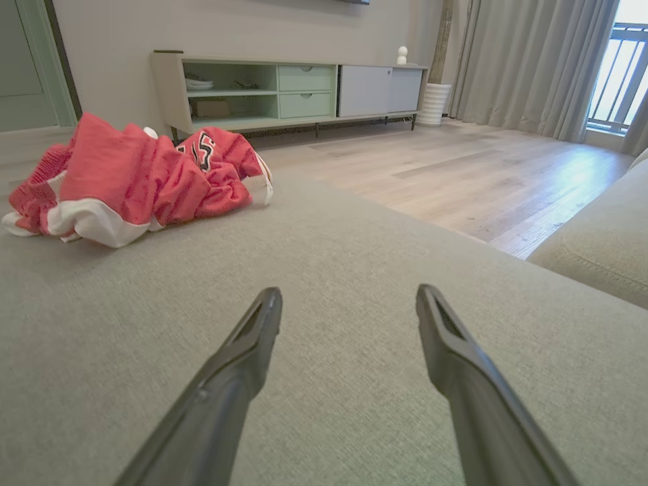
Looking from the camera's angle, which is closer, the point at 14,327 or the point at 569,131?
the point at 14,327

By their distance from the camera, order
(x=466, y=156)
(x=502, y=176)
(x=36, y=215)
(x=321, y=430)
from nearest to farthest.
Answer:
(x=321, y=430) → (x=36, y=215) → (x=502, y=176) → (x=466, y=156)

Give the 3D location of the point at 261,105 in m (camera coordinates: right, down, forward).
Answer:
(-0.392, -0.865, 2.195)

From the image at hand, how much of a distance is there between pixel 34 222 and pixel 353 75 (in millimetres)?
2327

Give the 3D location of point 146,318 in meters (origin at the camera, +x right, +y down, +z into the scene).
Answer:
(-0.123, 0.053, 0.233)

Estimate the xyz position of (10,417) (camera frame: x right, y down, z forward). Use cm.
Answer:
(-17.2, 9.5, 17.6)

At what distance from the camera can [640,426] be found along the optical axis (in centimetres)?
14.9

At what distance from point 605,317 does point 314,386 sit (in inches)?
9.29

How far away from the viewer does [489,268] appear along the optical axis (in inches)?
11.77

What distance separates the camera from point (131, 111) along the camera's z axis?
1.97 metres

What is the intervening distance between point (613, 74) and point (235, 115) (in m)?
3.15

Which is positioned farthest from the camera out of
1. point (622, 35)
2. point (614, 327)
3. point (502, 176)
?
point (622, 35)

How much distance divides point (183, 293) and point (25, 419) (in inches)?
4.50

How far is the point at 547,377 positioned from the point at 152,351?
0.784ft

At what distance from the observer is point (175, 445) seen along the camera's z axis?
0.06 m

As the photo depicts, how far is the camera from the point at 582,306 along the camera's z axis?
0.25m

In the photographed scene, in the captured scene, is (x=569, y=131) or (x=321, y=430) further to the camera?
(x=569, y=131)

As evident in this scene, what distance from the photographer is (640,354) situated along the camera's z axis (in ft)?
0.66

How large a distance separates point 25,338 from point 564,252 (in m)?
0.59

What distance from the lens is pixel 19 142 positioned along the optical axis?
2.05 m

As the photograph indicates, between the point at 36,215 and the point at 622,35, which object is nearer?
the point at 36,215

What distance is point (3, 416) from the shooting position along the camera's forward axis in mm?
177

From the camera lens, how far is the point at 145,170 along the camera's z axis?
34.6cm
